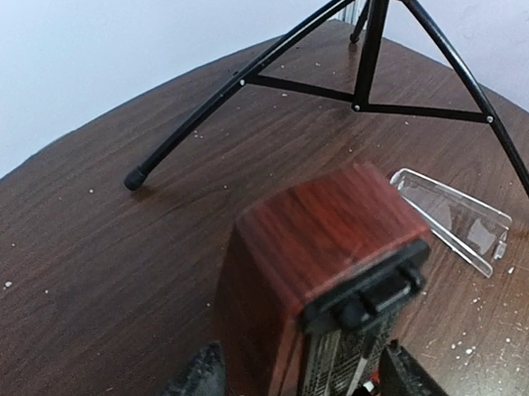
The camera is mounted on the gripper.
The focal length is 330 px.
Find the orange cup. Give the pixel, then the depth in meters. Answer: I don't see an orange cup.
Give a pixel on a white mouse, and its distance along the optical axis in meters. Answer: I can't find the white mouse in this picture.
